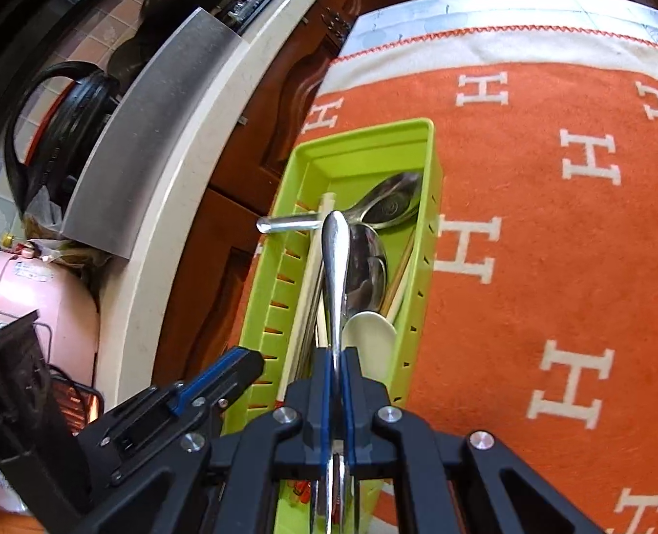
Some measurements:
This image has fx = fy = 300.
> Which has the lower depth value, point <550, 350> or point <133, 115>?
Point <550, 350>
> depth from camera for point <403, 195>
(Unit: inches)
About 7.8 in
> the depth at point <431, 41>, in inches?
About 9.8 in
> What is the true 3D distance from point <104, 320> to point <537, 172>, in inches?
About 18.6 in
> How far would I have to move to get from point <431, 41> to point <371, 406> in a straight line, in inches?
About 13.9 in
> Camera-to-point <371, 406> range, in inches?
About 3.4 in
> How much is the distance from point <133, 115> to point <550, 350>, in inches?
About 16.7 in
